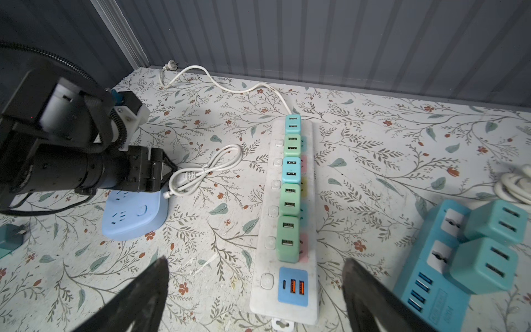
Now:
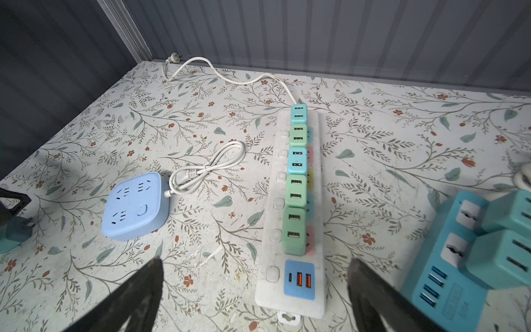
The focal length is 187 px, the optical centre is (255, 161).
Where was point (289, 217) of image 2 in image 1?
[283, 225]
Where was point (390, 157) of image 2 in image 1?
[380, 166]
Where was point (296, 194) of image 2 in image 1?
[290, 202]
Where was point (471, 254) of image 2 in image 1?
[454, 261]
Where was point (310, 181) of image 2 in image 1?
[303, 189]
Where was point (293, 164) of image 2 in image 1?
[287, 173]
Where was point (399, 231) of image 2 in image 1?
[388, 239]
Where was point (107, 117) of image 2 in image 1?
hidden
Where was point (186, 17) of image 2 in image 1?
[184, 26]
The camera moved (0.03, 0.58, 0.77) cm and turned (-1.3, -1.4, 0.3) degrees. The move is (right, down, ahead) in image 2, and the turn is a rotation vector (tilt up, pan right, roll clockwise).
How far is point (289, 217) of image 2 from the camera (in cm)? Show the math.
Match in image 1: (283, 225)
Lens distortion: small
Without the rotation = (283, 225) rotated by (1.3, 1.4, -0.3) degrees = (288, 220)
Parallax in y = 220 - 217 = 3 px, too small to triangulate
Depth by eye ≈ 21.0 cm
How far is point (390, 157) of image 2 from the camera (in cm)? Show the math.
Match in image 1: (380, 166)
Lens distortion: small
Without the rotation = (380, 166) rotated by (1.3, 1.4, -0.3) degrees = (387, 161)
Parallax in y = 161 - 157 = 4 px, too small to triangulate
Depth by eye ≈ 31.2 cm
